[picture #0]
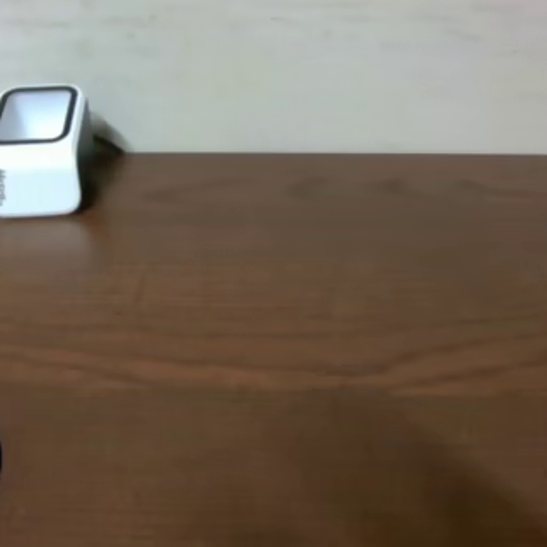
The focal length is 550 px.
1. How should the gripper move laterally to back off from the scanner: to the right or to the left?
Right.
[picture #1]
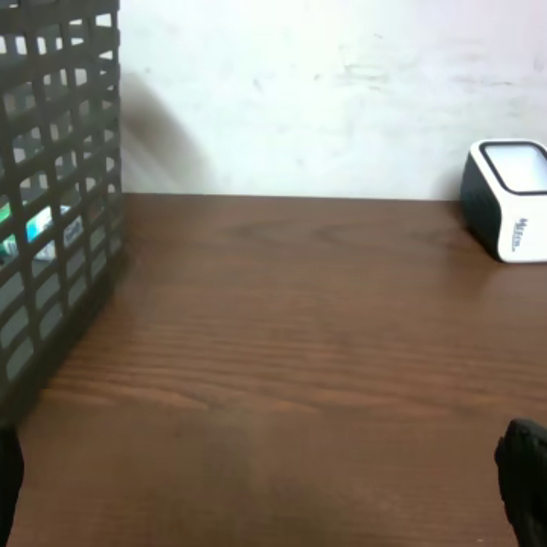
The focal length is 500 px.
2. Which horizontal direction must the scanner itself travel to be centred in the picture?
Left.
